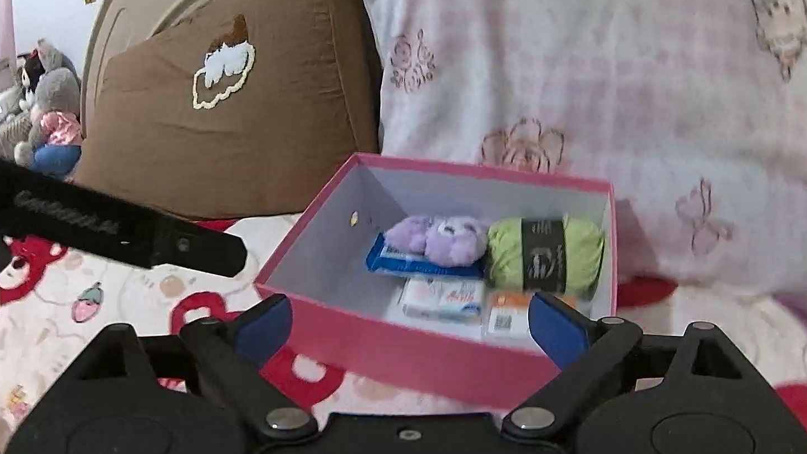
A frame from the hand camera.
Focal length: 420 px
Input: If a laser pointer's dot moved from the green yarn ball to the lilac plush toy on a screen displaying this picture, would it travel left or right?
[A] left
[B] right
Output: A
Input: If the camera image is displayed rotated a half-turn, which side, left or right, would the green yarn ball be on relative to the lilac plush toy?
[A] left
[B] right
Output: A
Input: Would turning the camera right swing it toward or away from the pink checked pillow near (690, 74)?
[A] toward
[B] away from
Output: A
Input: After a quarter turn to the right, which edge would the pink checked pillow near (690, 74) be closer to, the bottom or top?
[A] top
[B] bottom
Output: B
